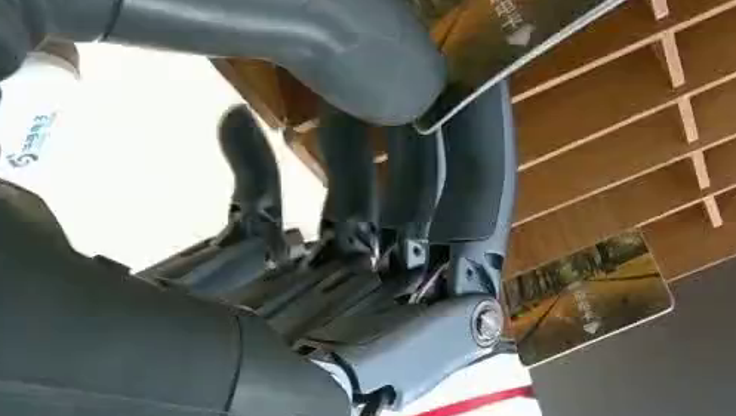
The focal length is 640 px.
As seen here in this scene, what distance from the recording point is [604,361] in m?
0.331

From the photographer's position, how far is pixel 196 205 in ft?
1.294

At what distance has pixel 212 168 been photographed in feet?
1.196

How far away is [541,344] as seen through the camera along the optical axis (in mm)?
209

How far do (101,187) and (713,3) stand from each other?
0.989 ft

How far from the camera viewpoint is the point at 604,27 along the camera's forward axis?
155 millimetres

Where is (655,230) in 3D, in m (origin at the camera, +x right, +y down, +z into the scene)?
(0.103, 0.008, 0.220)

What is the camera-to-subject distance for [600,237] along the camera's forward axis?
0.210 m

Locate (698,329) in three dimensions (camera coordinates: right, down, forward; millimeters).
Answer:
(170, 63, 314)

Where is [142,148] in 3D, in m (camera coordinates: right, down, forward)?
(-0.109, -0.030, 0.328)

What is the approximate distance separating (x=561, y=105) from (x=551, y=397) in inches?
8.33

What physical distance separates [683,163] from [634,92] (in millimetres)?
46

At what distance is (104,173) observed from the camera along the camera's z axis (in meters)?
0.337

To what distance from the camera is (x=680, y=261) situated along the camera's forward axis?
215 millimetres

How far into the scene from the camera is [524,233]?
0.222 meters
